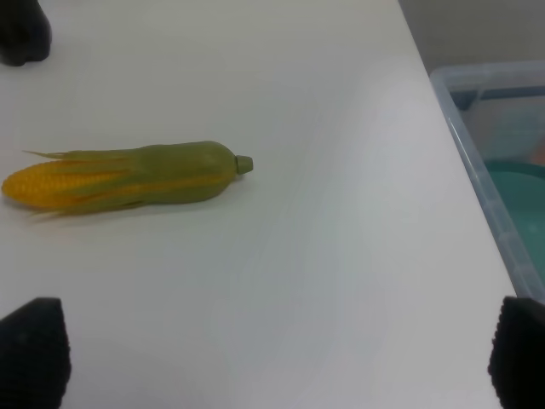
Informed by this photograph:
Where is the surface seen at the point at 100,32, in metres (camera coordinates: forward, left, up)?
(0.586, 0.192, 0.198)

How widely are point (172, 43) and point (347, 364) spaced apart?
40.0 cm

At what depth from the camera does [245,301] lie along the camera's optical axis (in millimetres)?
393

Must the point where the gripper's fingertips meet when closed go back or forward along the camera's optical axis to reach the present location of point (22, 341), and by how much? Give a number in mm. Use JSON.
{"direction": "back", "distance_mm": 23}

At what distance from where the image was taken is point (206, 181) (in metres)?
0.42

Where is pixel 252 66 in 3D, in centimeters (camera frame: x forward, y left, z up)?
(56.0, 2.0, 15.3)

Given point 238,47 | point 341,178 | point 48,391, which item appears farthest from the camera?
point 238,47

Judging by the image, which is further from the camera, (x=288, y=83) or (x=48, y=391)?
(x=288, y=83)

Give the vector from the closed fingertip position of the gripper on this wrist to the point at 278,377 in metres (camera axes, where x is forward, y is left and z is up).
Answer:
(0.240, -0.001, -0.088)

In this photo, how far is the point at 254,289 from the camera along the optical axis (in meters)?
0.40

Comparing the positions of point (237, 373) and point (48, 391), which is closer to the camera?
point (48, 391)

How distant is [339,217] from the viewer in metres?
0.44

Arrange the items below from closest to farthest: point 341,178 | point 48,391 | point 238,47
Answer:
point 48,391
point 341,178
point 238,47

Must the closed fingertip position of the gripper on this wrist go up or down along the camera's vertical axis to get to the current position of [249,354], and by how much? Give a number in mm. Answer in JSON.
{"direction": "down", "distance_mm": 75}

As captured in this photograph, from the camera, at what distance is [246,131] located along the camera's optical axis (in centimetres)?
50.2

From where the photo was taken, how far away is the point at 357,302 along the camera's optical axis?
39.5 cm

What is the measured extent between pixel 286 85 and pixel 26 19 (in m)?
0.26

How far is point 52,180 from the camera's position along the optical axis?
1.349ft

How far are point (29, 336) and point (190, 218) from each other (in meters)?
0.34

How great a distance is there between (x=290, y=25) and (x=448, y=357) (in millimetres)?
413

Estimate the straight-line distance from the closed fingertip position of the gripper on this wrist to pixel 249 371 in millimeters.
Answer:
257

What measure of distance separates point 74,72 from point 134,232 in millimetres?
220

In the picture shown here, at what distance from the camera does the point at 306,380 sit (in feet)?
1.18

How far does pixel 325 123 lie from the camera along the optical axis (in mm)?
513

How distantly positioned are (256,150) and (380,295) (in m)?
0.18

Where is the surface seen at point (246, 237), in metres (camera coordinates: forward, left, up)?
(0.428, 0.020, -0.025)
